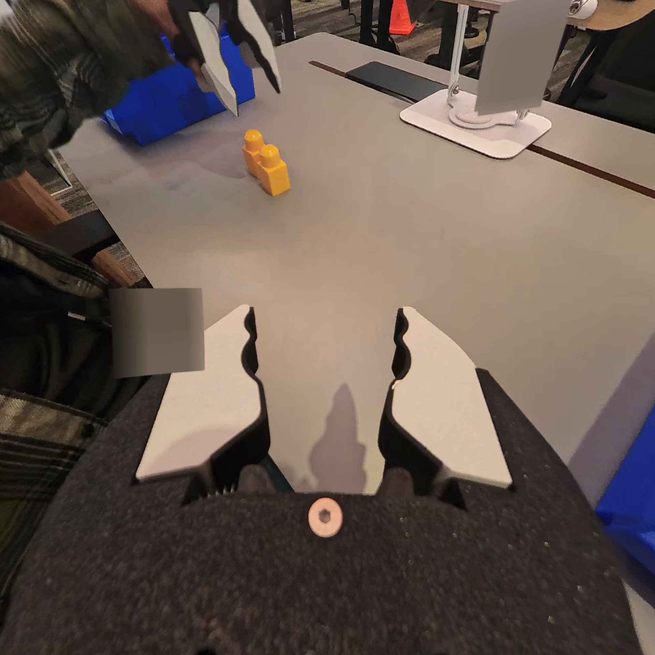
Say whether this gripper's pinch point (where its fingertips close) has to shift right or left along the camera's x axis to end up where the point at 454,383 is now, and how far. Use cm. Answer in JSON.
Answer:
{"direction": "right", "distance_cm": 3.8}

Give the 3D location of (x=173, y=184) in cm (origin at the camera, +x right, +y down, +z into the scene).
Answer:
(-24.8, -23.1, 44.4)

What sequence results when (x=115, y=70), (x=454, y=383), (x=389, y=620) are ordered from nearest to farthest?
1. (x=389, y=620)
2. (x=454, y=383)
3. (x=115, y=70)

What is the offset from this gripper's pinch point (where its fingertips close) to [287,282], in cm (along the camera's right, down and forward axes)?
(-4.9, -4.4, 18.7)

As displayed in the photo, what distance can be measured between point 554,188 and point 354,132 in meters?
0.333

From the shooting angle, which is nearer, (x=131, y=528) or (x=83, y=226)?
(x=131, y=528)

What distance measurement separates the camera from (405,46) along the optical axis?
2.790 m

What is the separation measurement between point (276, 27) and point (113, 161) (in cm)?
387.1

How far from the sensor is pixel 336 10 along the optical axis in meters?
3.494

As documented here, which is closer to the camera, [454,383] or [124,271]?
[454,383]

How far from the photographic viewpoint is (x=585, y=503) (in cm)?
5.6

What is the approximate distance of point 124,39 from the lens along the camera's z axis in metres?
0.325

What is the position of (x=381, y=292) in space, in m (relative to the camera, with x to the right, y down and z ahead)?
(0.062, -0.041, 0.317)

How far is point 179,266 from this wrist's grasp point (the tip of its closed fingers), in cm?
29.0

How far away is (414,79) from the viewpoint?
0.599 meters

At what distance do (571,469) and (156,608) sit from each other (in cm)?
29.3

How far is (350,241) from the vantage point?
360 mm

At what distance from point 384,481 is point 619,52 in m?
1.399

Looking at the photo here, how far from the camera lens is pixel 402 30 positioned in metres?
2.892

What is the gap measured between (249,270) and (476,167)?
38.3 centimetres

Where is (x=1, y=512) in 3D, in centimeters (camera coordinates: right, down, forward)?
(-24.8, 14.1, 20.9)

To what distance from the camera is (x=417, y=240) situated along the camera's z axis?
1.167ft

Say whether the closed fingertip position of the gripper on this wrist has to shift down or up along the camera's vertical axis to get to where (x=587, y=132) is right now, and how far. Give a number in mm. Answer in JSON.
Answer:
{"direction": "up", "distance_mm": 319}

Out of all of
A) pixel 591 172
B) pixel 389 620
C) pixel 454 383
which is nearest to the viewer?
pixel 389 620

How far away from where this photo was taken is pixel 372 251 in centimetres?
34.9

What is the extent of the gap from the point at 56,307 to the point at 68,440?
138 millimetres
